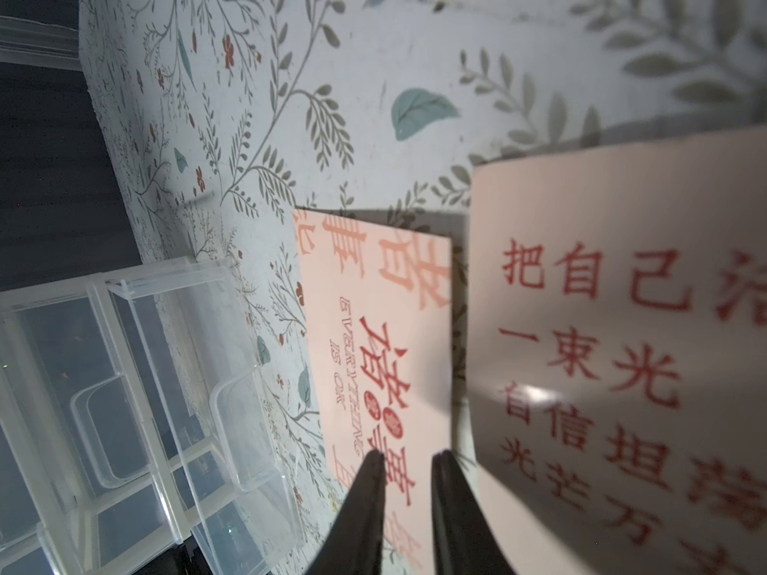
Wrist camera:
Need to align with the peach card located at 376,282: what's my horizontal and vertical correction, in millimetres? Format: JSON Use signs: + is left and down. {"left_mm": 14, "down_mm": -37}
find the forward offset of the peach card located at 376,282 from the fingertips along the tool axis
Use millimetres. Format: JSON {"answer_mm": 42}
